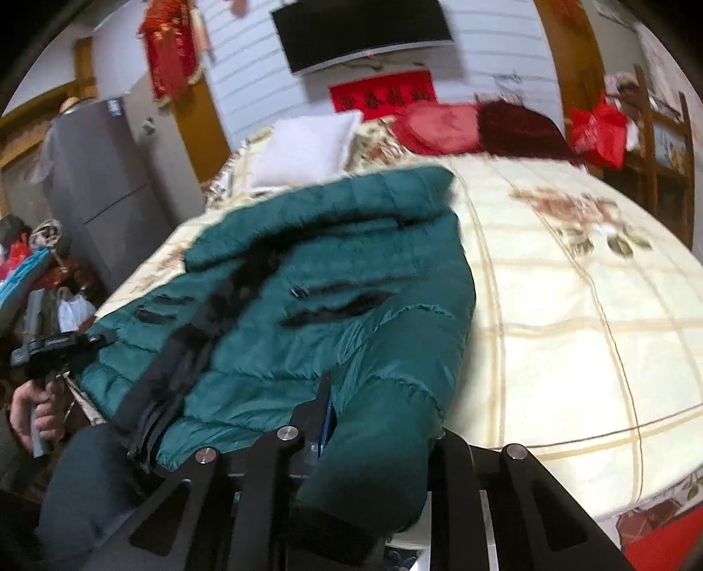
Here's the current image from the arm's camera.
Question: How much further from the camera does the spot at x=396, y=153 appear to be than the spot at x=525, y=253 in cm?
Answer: around 74.8 cm

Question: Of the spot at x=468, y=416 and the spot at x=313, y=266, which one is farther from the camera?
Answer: the spot at x=313, y=266

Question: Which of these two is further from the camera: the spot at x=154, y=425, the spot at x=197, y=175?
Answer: the spot at x=197, y=175

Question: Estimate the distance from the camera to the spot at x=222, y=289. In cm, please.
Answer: around 26.7 cm

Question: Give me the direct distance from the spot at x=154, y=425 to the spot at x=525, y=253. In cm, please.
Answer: around 38.4 cm

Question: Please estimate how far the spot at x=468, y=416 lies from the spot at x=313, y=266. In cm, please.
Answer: around 21.8 cm

